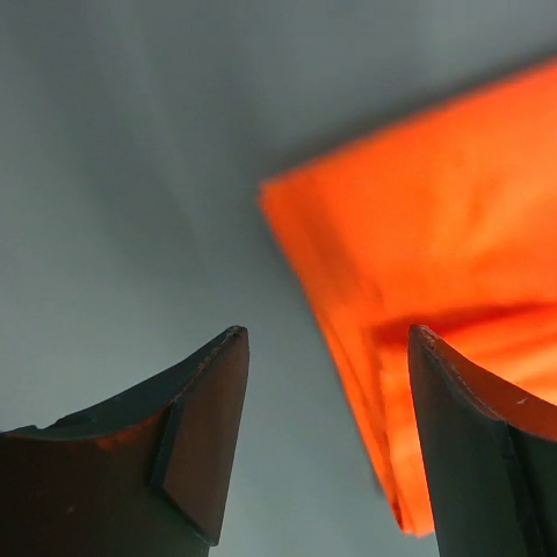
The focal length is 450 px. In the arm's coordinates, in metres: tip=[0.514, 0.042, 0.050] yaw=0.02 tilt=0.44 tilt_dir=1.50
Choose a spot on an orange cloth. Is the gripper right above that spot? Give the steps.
Orange cloth: at (512, 219)
Spot straight below the gripper: (324, 302)
Gap right in the image ≈ 0.065 m
Gap up in the image ≈ 0.033 m
Image right, in the arm's axes = (cos(yaw), sin(yaw)) = (cos(0.02), sin(0.02)) = (1.000, 0.020)
Image up, in the arm's axes = (-sin(yaw), cos(yaw)) = (-0.020, 1.000)
Move = gap right × image right + gap up × image up = 0.065 × (1.000, 0.020) + 0.033 × (-0.020, 1.000) = (0.064, 0.034) m
Target = tip + move = (0.514, 0.042) + (0.064, 0.034) = (0.578, 0.076) m
Distance to move = √(0.064² + 0.034²) = 0.072 m
Lined up (within 0.02 m)? 0.072 ≥ 0.02, so no
